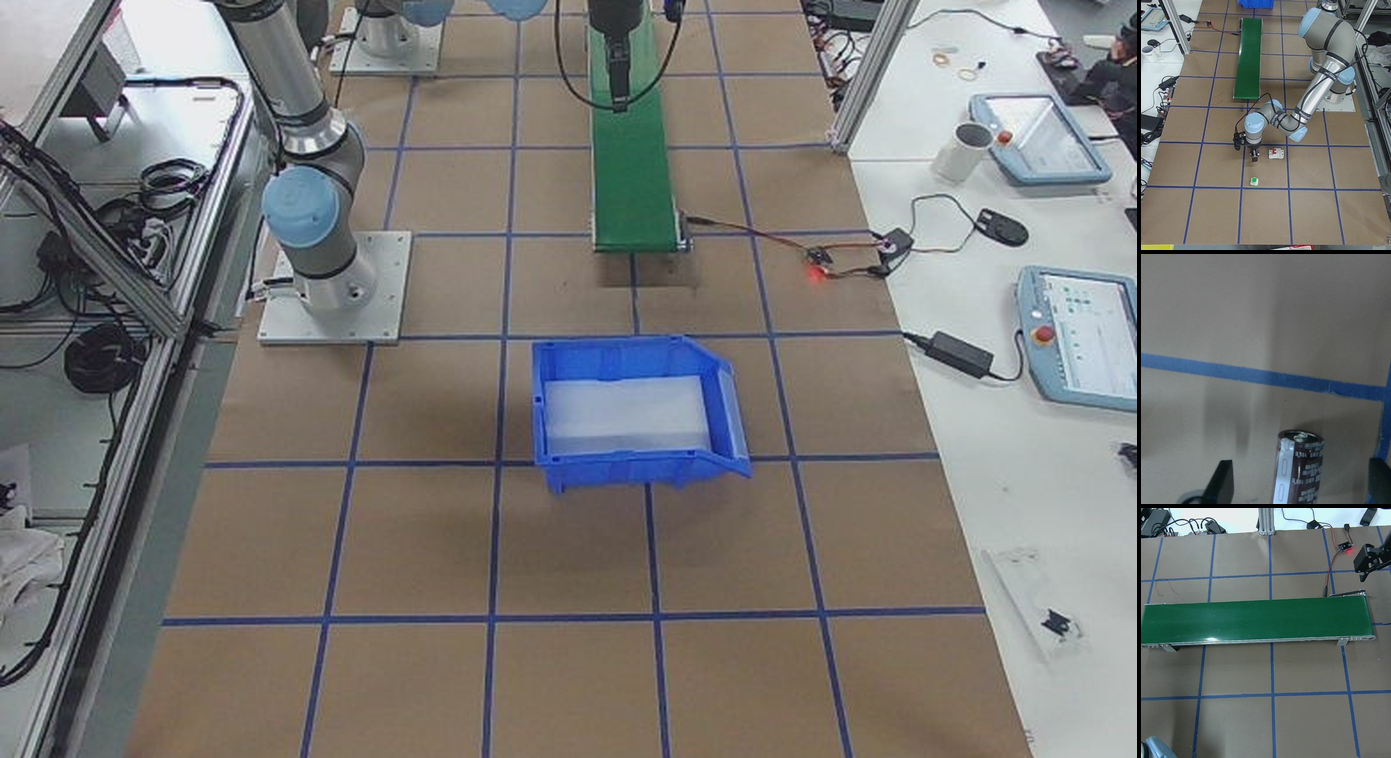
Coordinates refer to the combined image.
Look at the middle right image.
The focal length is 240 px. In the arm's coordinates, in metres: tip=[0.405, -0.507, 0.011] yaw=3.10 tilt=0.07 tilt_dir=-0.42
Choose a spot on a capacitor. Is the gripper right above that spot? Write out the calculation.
Capacitor: at (1300, 470)
Going straight down, the gripper lands at: (1299, 466)
Gap right in the image ≈ 0.000 m
Gap up in the image ≈ 0.006 m
Image right, in the arm's axes = (cos(yaw), sin(yaw)) = (cos(3.10), sin(3.10)) = (-0.999, 0.042)
Image up, in the arm's axes = (-sin(yaw), cos(yaw)) = (-0.042, -0.999)
Move = gap right × image right + gap up × image up = 0.000 × (-0.999, 0.042) + 0.006 × (-0.042, -0.999) = (0.000, -0.006) m
New position = tip + move = (0.405, -0.507) + (0.000, -0.006) = (0.405, -0.513) m
Distance to move = √(0.000² + (-0.006)²) = 0.006 m
Lined up (within 0.02 m)? 0.006 < 0.02, so yes
